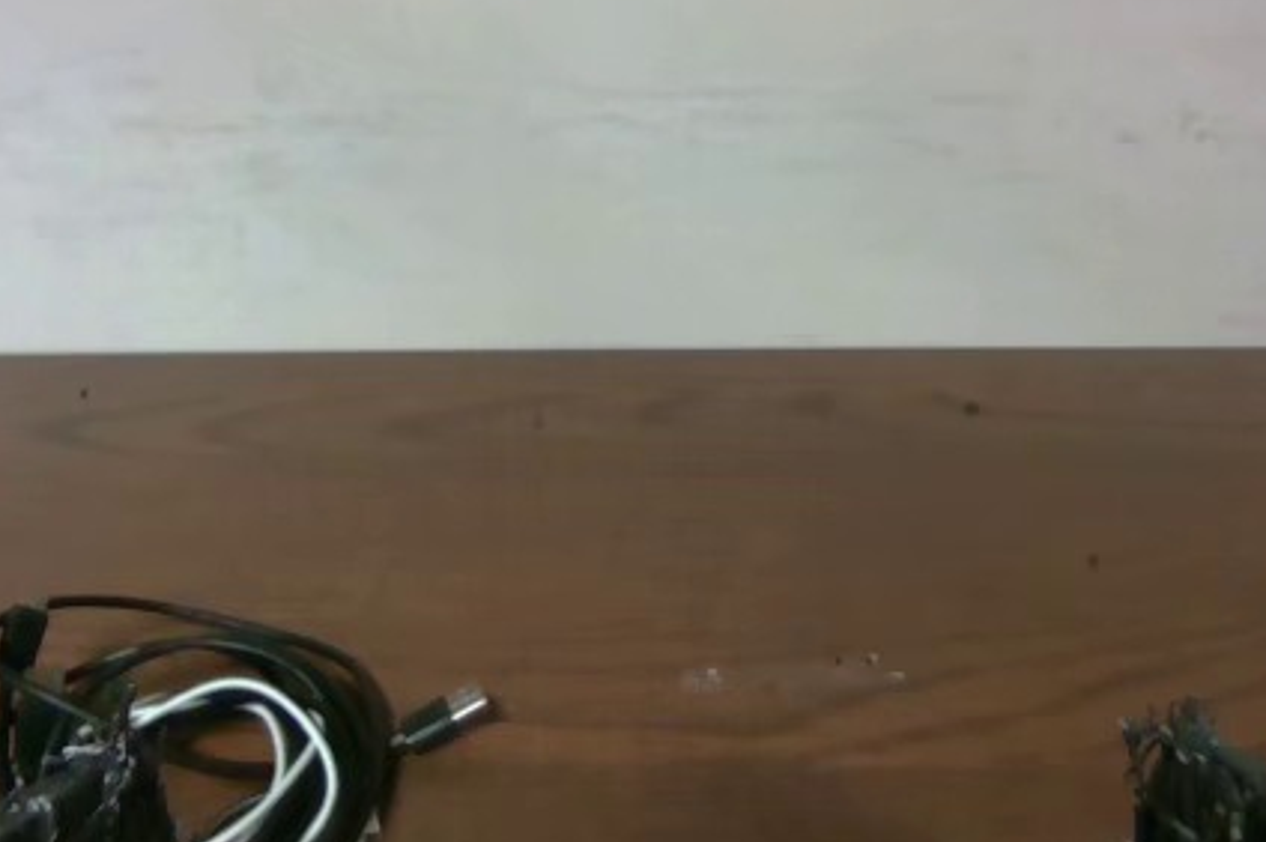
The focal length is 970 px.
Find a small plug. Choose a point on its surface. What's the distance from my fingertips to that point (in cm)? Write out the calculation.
Where the fingertips would meet: pixel (633, 841), depth ~ 9.5 cm
Small plug: pixel (461, 709), depth ~ 33.0 cm
Ahead = object depth - fingertip depth = 33.0 - 9.5 = 23.5 cm
Right of the fingertips ~ -5.9 cm
Down from the fingertips ~ 4.1 cm
Distance = sqrt(ahead**2 + right**2 + down**2) = sqrt(23.5**2 + (-5.9)**2 + 4.1**2) = 24.6 cm
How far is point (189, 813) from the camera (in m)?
0.31
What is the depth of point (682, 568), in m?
0.41
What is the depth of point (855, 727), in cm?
33.4
